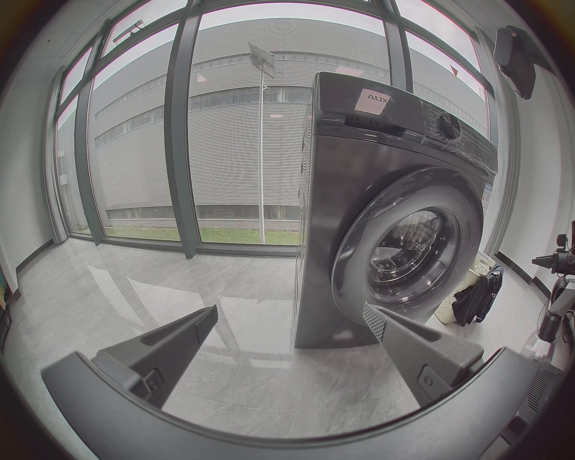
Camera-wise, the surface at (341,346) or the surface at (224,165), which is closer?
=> The closer one is the surface at (341,346).
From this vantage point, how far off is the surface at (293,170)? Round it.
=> It's 96 cm away.
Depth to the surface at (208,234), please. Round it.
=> The surface at (208,234) sits about 116 cm away.
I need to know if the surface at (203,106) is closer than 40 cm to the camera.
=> No.
